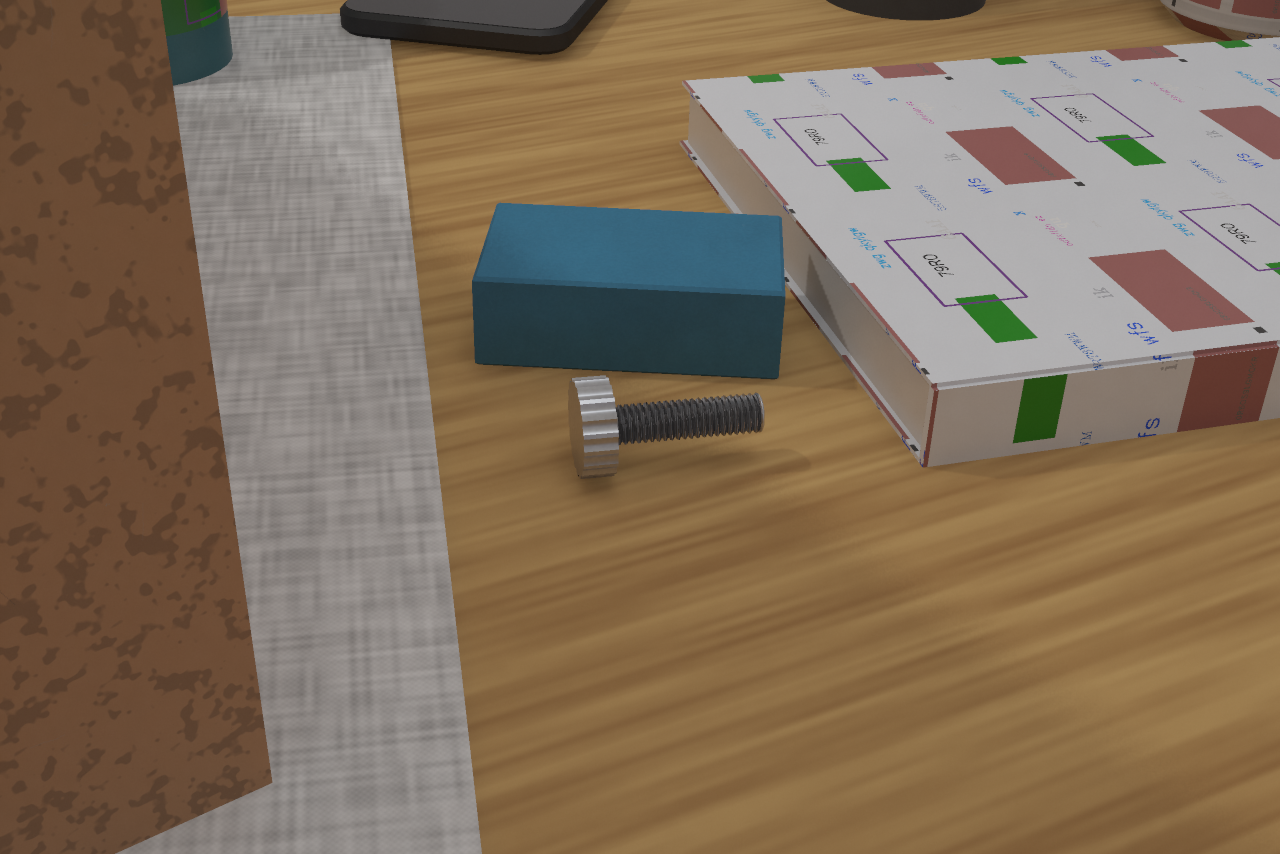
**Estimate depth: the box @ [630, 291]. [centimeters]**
32.0 centimeters

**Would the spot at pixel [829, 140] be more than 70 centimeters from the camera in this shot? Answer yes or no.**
No

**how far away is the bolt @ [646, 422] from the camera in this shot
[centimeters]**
29.3 centimeters

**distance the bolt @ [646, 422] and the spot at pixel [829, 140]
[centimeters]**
13.3 centimeters

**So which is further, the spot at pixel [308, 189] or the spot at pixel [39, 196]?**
The spot at pixel [308, 189]

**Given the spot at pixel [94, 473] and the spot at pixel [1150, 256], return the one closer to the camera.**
The spot at pixel [94, 473]

